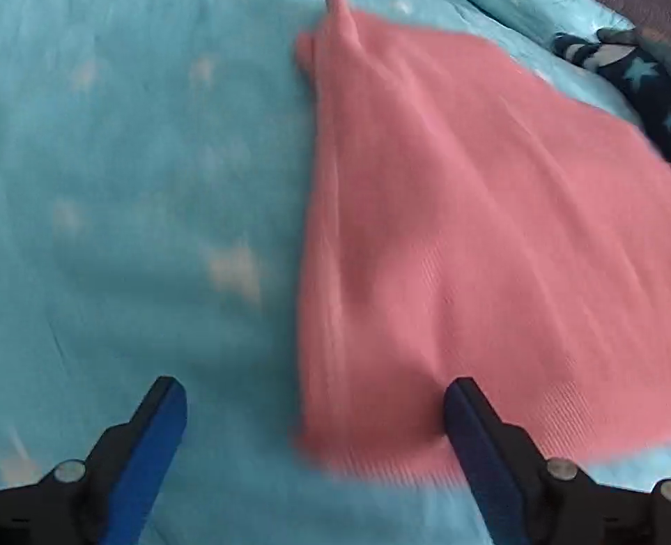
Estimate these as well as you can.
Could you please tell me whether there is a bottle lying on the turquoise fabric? No, there is no bottle on the turquoise fabric.
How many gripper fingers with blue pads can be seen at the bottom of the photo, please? Two gripper fingers
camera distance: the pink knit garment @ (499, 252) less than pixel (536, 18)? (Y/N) Y
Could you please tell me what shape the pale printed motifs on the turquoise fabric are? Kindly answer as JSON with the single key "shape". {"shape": "star"}
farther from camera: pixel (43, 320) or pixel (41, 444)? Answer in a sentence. The more distant is pixel (43, 320).
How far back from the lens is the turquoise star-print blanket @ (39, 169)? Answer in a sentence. The turquoise star-print blanket @ (39, 169) sits about 17 centimeters away.
